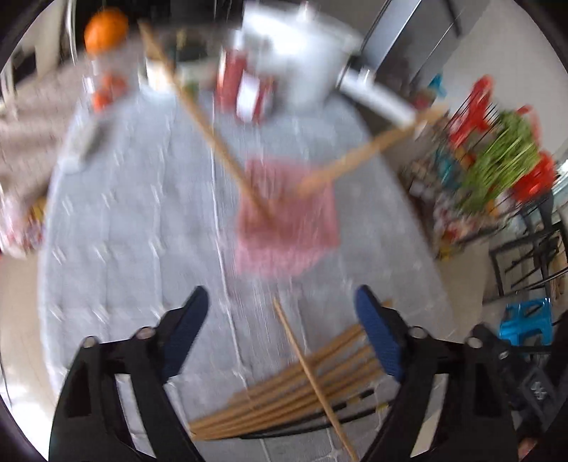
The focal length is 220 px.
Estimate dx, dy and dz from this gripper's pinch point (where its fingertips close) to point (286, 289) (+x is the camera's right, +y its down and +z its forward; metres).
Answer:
(0.003, 0.027, 0.102)

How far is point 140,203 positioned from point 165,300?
0.394ft

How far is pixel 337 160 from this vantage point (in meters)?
0.350

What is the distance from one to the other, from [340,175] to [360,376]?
291mm

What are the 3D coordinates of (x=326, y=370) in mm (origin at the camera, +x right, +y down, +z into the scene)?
(46, 151, 201)

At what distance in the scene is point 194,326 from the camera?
0.279 ft

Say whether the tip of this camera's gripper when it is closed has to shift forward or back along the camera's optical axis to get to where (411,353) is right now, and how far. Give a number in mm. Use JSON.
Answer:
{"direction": "back", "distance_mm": 70}

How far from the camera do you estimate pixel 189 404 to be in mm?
148

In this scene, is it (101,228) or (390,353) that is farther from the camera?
(101,228)

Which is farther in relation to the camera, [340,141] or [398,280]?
[340,141]

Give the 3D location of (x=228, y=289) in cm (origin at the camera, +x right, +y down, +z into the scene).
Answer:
(-5.6, 5.8, 21.4)

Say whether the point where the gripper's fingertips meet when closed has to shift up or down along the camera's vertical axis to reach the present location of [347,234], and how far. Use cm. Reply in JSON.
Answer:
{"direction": "up", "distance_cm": 3.2}

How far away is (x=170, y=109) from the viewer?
0.292 meters

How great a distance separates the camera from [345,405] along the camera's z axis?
7.19 inches

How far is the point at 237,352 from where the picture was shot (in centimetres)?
18.8

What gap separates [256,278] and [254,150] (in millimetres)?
186

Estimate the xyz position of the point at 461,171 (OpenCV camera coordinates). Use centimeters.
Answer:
(43.1, -14.7, 38.3)

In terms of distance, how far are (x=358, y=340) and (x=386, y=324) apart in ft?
0.598

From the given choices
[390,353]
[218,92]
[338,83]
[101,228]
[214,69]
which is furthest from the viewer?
[338,83]

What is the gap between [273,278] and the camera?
0.765 feet

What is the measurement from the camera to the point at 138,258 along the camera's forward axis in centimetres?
19.5

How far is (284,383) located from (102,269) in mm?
229

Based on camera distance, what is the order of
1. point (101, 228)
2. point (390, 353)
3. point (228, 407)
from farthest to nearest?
point (101, 228) > point (228, 407) > point (390, 353)

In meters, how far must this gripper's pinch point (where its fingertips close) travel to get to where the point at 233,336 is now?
0.106

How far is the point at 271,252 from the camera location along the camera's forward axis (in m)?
0.168

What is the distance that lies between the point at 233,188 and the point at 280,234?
0.471ft

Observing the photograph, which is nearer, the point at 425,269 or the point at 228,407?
the point at 228,407
